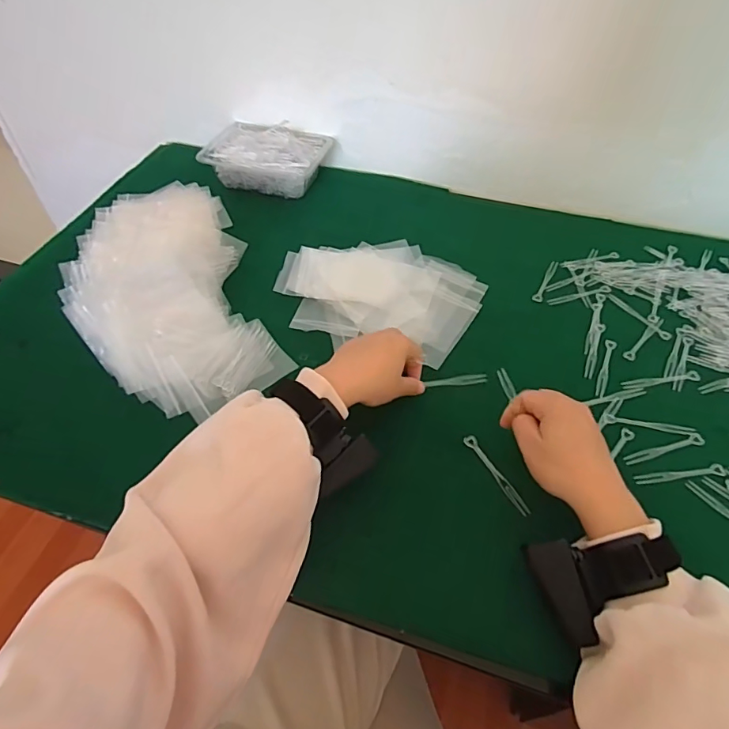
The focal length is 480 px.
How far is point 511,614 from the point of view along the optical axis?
0.47 metres

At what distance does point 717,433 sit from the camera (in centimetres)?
48.2

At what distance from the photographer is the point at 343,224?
0.67 m

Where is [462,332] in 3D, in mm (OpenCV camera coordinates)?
(112, -39, 558)

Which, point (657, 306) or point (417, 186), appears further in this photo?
point (417, 186)

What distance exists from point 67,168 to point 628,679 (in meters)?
1.20

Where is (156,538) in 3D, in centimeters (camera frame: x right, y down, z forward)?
(-14.0, 11.5, 32.6)

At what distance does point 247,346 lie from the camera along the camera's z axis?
528mm

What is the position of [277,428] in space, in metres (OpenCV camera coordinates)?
(-0.065, 0.047, 0.364)

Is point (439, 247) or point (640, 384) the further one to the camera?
point (439, 247)

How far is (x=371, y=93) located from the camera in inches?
28.63

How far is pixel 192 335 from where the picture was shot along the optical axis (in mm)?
510

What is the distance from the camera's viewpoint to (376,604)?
486mm

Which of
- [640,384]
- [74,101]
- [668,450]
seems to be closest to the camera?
[668,450]

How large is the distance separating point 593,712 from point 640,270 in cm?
50.5

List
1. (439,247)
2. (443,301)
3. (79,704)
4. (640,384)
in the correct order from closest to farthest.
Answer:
(79,704), (640,384), (443,301), (439,247)

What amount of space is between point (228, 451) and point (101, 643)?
13.2 cm

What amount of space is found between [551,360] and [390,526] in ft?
0.82

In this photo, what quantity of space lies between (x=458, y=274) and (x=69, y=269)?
0.44 m

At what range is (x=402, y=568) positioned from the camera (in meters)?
0.50

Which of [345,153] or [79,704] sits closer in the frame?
[79,704]

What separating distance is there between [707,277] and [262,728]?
0.71 m

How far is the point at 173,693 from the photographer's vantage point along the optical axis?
11.87 inches
